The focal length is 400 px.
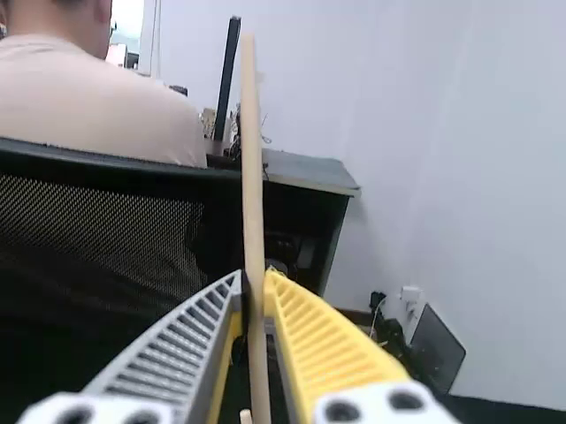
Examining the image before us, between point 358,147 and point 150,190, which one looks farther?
point 358,147

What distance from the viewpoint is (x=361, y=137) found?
1.788m

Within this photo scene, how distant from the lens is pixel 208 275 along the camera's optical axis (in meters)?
0.519

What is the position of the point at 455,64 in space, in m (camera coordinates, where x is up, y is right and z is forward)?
(0.547, 0.699, 1.557)

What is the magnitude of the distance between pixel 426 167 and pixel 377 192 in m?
0.243

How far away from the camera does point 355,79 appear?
1.754 m

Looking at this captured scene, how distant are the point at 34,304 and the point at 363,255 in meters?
1.566

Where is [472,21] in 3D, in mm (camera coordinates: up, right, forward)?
(668, 717, 1453)

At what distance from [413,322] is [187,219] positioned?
4.472ft

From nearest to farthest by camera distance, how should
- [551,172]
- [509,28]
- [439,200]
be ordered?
1. [551,172]
2. [509,28]
3. [439,200]

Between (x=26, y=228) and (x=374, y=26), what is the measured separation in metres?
1.632

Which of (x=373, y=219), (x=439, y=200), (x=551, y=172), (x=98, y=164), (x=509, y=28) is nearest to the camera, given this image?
(x=98, y=164)

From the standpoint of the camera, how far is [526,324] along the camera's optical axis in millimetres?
1030

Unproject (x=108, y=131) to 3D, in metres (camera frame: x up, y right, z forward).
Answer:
(0.098, -0.214, 0.524)

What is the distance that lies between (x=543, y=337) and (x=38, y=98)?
1.149 metres

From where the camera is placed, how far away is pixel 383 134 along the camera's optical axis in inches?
68.44

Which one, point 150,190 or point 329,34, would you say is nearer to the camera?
point 150,190

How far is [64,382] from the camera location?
0.393m

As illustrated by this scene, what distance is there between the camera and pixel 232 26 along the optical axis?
1.413 meters

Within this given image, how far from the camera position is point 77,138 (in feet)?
1.673

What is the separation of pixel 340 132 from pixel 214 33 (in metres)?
0.699

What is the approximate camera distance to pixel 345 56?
173.7 cm

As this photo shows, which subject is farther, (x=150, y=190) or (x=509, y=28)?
(x=509, y=28)
